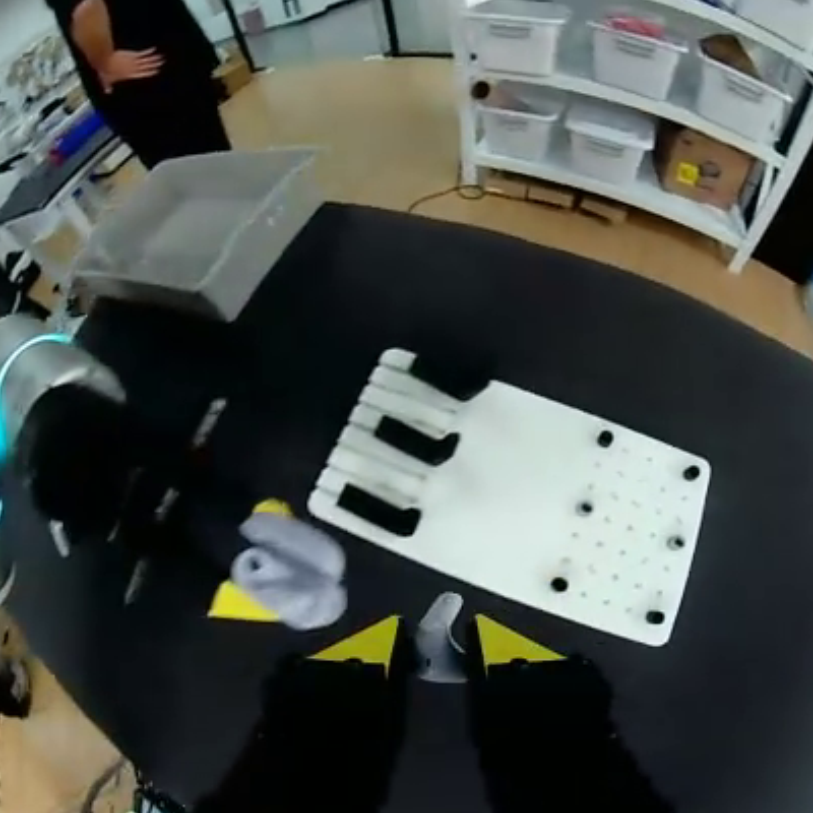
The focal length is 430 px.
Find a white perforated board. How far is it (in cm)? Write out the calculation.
Position in the image: (507, 529)
Endpoints: (482, 588), (550, 401)
Apparent size = sqrt((550 - 482)^2 + (588 - 401)^2) = 199 px
True size: about 15.6 cm
Distance = focal length * true size / apparent size = 430 * 15.6 / 199 = 33.7 cm
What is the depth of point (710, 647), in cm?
27.4
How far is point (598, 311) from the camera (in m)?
0.374
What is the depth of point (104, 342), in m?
0.416
